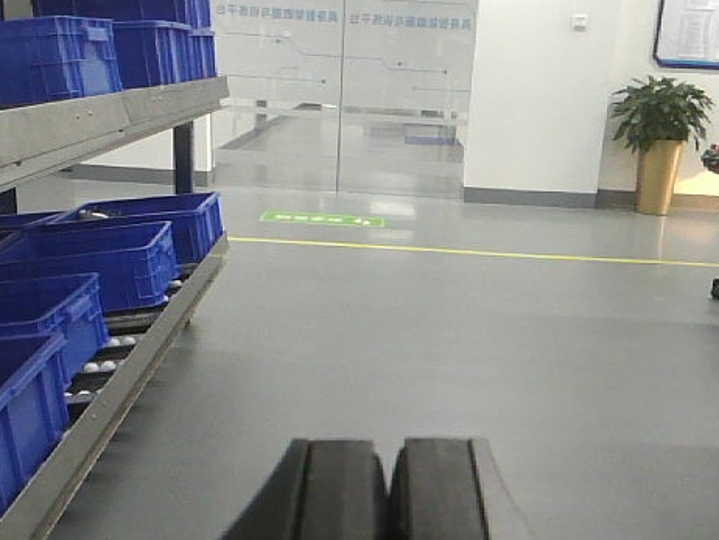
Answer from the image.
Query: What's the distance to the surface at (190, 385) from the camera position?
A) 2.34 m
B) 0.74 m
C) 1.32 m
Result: A)
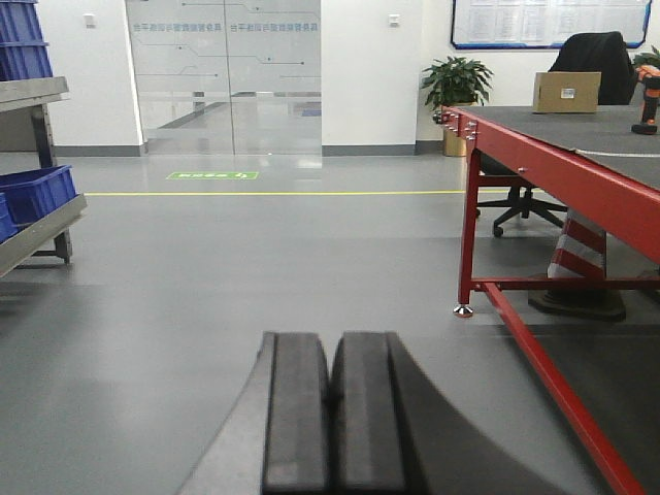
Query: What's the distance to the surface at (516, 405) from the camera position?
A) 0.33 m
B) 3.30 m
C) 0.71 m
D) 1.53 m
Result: D)
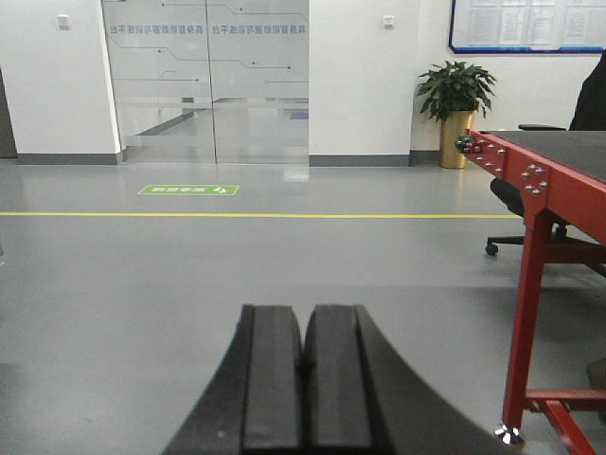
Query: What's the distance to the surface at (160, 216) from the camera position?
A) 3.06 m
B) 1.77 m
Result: A)
